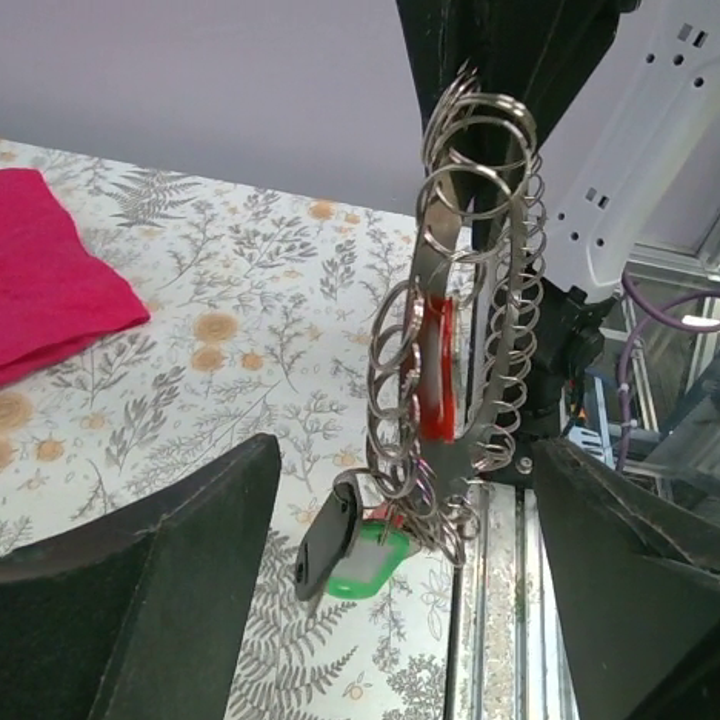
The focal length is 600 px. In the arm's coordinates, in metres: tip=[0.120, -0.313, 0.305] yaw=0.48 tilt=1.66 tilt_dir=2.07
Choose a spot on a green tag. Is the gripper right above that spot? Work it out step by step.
Green tag: pixel (376, 559)
Where the gripper would land: (402, 456)
Error right in the picture ≈ -0.002 m
Error up in the picture ≈ -0.004 m
Picture right, in the arm's axes = (cos(yaw), sin(yaw)) = (cos(0.48), sin(0.48)) = (0.887, 0.462)
Picture up, in the arm's axes = (-sin(yaw), cos(yaw)) = (-0.462, 0.887)
Move = error right * picture right + error up * picture up = -0.002 * (0.887, 0.462) + (-0.004) * (-0.462, 0.887) = (0.000, -0.004) m
Goal = tip + move = (0.120, -0.313) + (0.000, -0.004) = (0.120, -0.317) m
Length of the move = sqrt(0.000^2 + (-0.004)^2) = 0.004 m
Lined up (within 0.02 m)? 0.004 < 0.02, so yes
